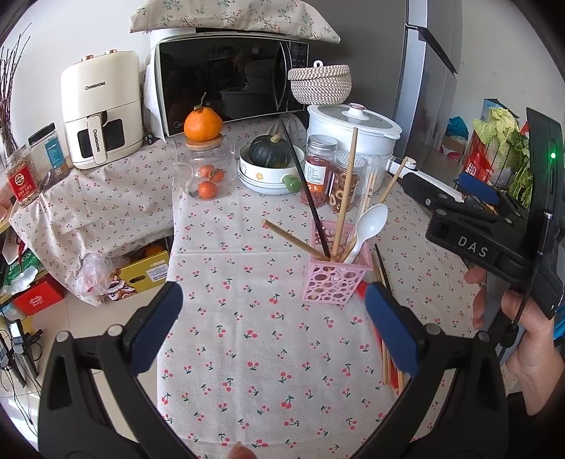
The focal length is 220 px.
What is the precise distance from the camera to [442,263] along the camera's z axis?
0.346 metres

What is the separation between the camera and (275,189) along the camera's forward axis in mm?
459

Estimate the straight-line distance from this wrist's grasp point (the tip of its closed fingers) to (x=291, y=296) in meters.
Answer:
0.196

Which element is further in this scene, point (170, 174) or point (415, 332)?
point (170, 174)

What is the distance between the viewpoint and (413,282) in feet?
1.048

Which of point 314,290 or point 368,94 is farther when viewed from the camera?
point 368,94

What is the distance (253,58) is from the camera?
0.454 metres

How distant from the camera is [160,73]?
346mm

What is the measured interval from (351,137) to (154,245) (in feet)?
2.037

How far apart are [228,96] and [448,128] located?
254.6 cm

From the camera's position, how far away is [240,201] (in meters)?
0.467

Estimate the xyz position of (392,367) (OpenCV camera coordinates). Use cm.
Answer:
(16.3, 19.7, 21.2)

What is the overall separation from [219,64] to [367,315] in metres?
0.605

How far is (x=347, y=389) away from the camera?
0.199m

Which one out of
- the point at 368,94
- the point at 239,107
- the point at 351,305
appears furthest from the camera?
the point at 368,94

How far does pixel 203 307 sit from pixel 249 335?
0.078 m

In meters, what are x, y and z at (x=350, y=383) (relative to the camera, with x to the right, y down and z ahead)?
(0.097, 0.204, 0.205)

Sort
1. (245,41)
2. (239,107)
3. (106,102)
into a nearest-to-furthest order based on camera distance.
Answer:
(106,102) → (245,41) → (239,107)

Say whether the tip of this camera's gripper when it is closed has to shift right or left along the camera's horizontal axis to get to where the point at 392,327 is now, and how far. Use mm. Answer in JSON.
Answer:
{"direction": "right", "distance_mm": 52}

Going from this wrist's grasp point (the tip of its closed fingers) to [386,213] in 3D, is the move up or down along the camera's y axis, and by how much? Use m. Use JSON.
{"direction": "up", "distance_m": 0.045}

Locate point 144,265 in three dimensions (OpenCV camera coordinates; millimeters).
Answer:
(-381, 129, 555)

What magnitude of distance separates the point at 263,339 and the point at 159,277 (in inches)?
19.65

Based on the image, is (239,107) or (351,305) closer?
(351,305)

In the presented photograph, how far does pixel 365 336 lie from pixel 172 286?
10.76 inches

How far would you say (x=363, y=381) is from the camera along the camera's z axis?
8.05 inches

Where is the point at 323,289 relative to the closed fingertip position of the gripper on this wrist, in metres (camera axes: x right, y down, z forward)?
(0.068, 0.056, 0.147)

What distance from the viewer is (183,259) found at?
13.53 inches
